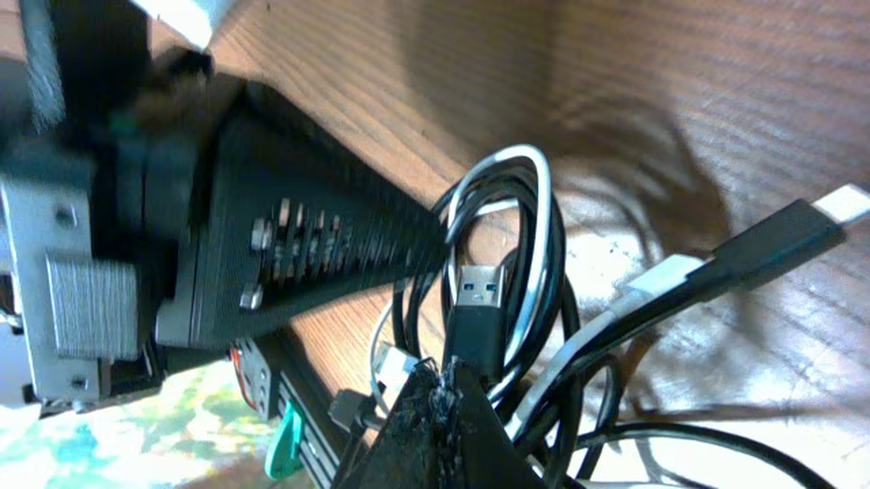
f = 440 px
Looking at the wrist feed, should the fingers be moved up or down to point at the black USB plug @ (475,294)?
Up.
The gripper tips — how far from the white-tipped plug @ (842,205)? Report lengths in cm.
10.5 cm.
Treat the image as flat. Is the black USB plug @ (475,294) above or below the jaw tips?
Above.
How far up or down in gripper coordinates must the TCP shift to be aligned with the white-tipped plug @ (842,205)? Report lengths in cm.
Up: 3.7 cm.
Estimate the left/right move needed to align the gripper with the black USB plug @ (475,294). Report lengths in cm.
Right: 1.2 cm.
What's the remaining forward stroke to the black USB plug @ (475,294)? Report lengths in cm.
2.9 cm.
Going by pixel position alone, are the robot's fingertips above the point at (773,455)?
Yes.
